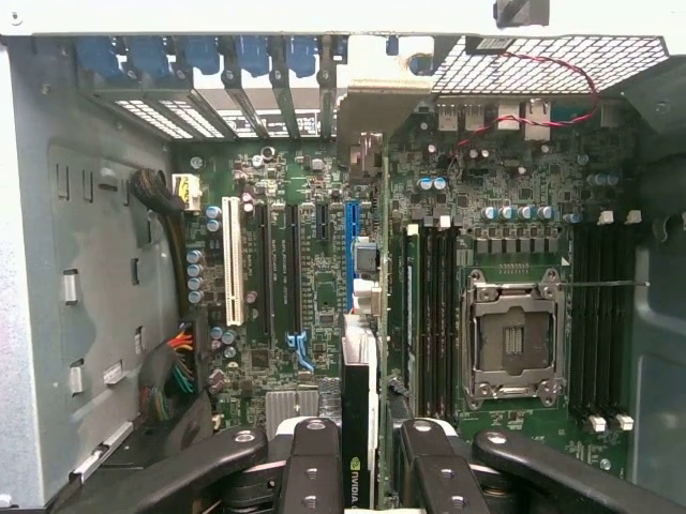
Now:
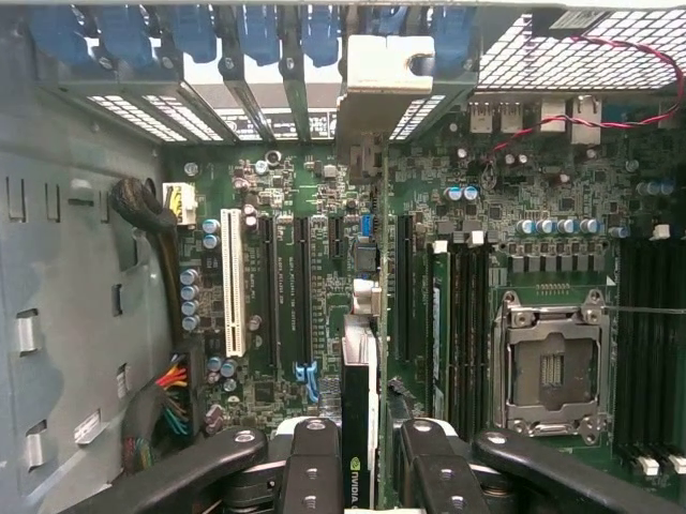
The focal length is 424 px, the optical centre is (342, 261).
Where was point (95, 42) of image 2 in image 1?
[124, 58]
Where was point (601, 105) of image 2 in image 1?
[550, 107]
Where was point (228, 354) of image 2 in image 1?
[228, 324]
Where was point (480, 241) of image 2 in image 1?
[447, 225]
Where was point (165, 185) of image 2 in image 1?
[174, 176]
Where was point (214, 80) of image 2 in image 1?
[216, 87]
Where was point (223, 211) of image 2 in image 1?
[224, 199]
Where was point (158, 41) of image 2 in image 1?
[173, 57]
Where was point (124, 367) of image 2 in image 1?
[141, 329]
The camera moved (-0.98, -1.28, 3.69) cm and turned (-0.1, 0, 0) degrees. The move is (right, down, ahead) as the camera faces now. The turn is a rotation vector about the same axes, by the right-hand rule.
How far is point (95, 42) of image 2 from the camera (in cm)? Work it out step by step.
In image 1: (124, 58)
Lens distortion: small
Corrected for the turn = (124, 58) rotated by (0.1, 0, 0) degrees = (124, 57)
Parallax in x = 124 - 95 = 29 px
Pixels from centre = 124 - 342 = -218 px
Depth = (focal length * move right - pixels from centre * move ahead) / parallax = (424 * (-0.98) - (-218) * 3.69) / 29 = (-415.52 - (-804.42)) / 29 = 388.9 / 29 = 13.4 cm
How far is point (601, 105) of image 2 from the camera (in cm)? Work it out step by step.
In image 1: (550, 107)
Lens distortion: small
Corrected for the turn = (550, 107) rotated by (0.1, 0, 0) degrees = (550, 106)
Parallax in x = 550 - 601 = -51 px
Pixels from centre = 550 - 342 = 208 px
Depth = (focal length * move right - pixels from centre * move ahead) / parallax = (424 * (-0.98) - 208 * 3.69) / (-51) = (-415.52 - 767.52) / (-51) = -1183.04 / (-51) = 23.2 cm
